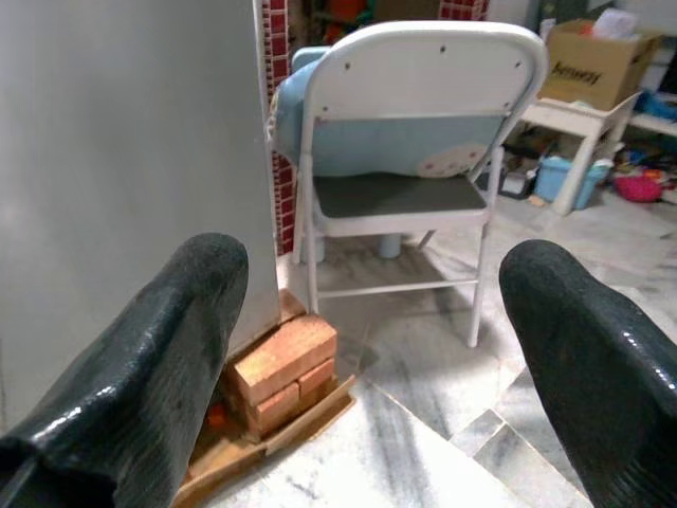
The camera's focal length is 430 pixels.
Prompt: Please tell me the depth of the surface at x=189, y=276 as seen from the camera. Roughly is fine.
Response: Roughly 3 inches from the viewpoint.

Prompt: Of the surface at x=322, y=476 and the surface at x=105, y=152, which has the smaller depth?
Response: The surface at x=105, y=152 is nearer.

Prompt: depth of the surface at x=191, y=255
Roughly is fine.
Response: Maybe 4 inches.

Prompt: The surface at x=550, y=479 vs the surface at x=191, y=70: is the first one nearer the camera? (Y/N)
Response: N.

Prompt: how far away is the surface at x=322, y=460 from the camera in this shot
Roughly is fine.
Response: Looks like 33 inches.

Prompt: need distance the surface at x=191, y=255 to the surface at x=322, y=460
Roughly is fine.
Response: That's roughly 34 inches.

